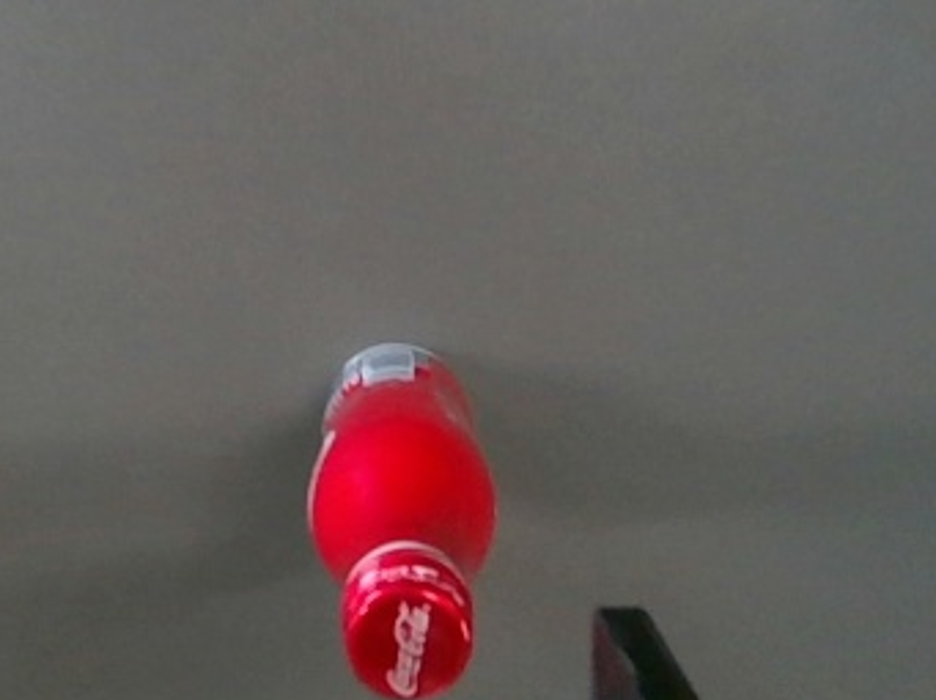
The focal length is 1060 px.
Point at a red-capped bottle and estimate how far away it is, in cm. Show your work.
Position in the image: (399, 503)
Endpoints: (316, 547), (492, 494)
Span in pixels = √((492 − 316)² + (547 − 494)²) = 184 px
Real span ≈ 4.7 cm
Distance from the camera = focal length × real span ÷ span in pixels = 1060 × 4.7 ÷ 184 = 27.1 cm
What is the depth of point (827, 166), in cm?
38.8
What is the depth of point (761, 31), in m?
0.383
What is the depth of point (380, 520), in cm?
24.9
